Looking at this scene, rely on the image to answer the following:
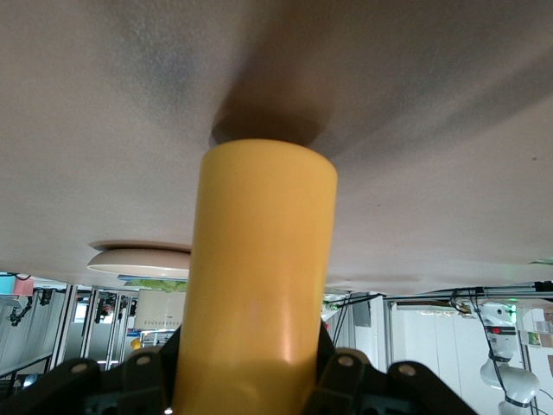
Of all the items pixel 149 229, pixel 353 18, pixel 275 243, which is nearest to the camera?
pixel 353 18

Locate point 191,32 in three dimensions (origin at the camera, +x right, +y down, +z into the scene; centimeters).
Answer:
(-2.4, -4.8, 9.1)

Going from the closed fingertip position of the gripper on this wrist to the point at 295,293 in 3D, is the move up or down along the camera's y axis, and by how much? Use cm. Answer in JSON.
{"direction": "up", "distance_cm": 3.2}

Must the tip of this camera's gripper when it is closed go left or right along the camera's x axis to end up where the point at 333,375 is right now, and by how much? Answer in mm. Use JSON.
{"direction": "right", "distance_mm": 28}

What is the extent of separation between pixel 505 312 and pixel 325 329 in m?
1.777

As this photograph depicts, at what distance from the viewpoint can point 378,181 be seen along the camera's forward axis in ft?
0.628

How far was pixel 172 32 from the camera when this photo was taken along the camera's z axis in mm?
91

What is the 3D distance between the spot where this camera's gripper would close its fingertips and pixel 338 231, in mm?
171

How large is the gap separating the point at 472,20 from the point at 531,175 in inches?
5.05

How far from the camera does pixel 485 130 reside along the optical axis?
0.440 feet

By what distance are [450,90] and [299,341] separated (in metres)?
0.097

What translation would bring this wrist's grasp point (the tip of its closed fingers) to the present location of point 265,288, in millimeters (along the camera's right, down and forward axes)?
(7, -35, -58)

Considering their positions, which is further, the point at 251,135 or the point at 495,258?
the point at 495,258

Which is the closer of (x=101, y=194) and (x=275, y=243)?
(x=275, y=243)

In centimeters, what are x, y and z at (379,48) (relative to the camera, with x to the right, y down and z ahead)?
(2.9, -4.6, 9.5)

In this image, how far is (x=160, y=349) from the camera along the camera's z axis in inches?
4.79

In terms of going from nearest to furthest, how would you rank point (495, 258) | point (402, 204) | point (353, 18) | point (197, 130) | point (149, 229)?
point (353, 18) < point (197, 130) < point (402, 204) < point (149, 229) < point (495, 258)

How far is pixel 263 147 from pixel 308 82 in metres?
0.026

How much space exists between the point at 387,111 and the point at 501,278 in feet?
2.264

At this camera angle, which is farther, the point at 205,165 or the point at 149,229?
the point at 149,229

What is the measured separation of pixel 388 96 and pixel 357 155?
47 mm

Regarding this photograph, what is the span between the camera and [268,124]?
0.137 metres

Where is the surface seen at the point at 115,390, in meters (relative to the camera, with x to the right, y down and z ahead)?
(-0.051, 0.057, 0.104)

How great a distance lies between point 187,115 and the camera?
0.432ft

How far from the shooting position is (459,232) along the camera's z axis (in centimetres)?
30.1

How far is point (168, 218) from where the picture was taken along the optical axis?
0.290m

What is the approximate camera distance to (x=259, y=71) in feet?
0.347
